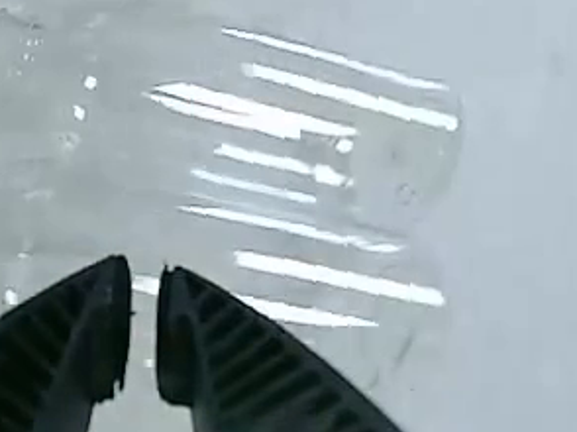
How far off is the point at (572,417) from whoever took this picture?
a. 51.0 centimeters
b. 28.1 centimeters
b.

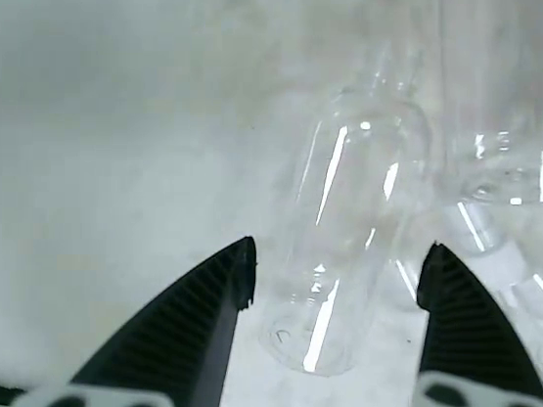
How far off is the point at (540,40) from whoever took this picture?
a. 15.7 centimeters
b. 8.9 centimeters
a.

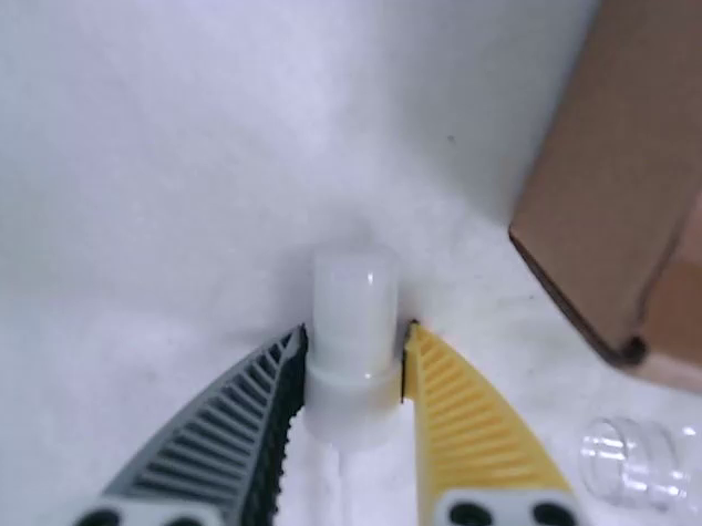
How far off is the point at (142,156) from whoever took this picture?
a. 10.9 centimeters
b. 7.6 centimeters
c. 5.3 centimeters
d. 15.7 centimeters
a.

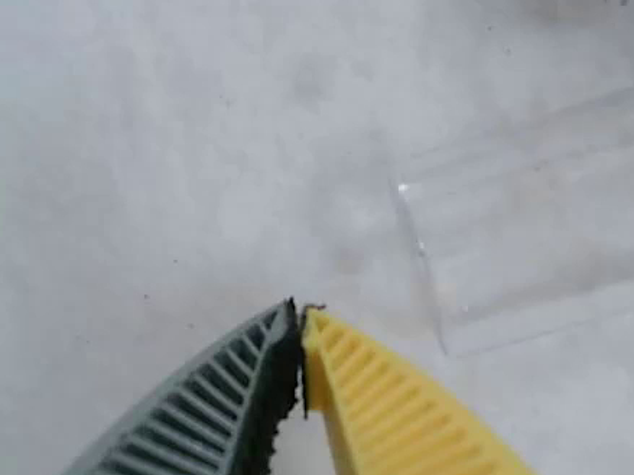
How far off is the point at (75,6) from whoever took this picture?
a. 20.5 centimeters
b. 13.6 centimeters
a.

